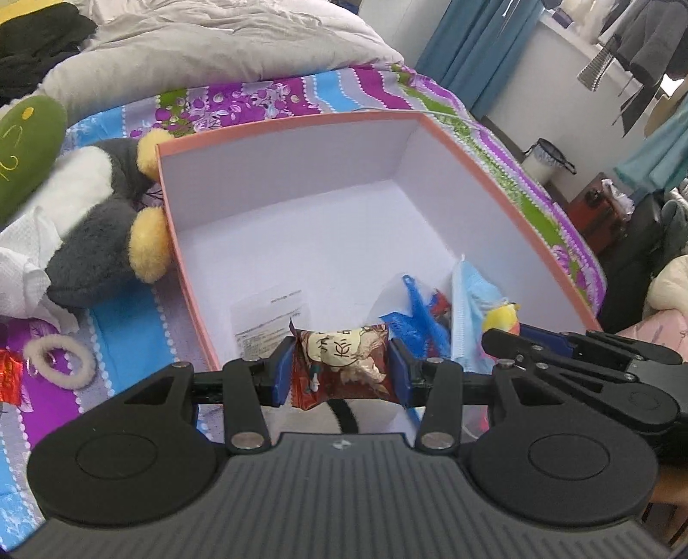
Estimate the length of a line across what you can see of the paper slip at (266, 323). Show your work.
True span ~ 7.7 cm
Edge pixels: (234, 337), (308, 306)
Span in the image = sqrt((308 - 234)**2 + (337 - 306)**2) = 80 px
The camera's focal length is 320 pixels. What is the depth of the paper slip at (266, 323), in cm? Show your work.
Depth = focal length * true span / span in the image = 320 * 7.7 / 80 = 30.8 cm
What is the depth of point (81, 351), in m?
0.213
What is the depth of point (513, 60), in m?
1.516
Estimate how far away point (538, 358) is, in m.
0.160
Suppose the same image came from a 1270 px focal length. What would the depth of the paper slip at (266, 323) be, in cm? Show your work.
Depth = focal length * true span / span in the image = 1270 * 7.7 / 80 = 122.2 cm
